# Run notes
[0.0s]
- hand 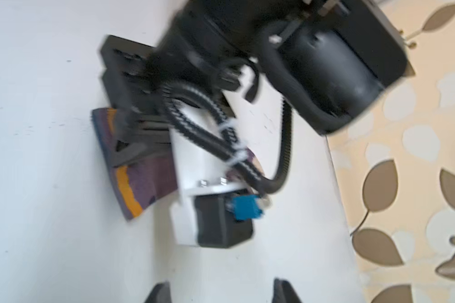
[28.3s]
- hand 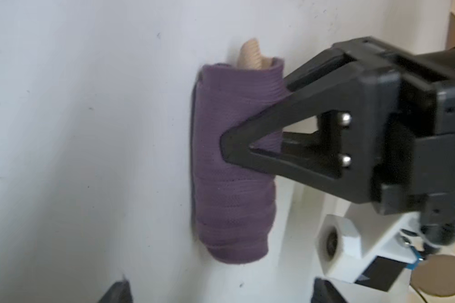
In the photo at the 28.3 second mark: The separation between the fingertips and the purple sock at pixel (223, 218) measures 8.1 cm.
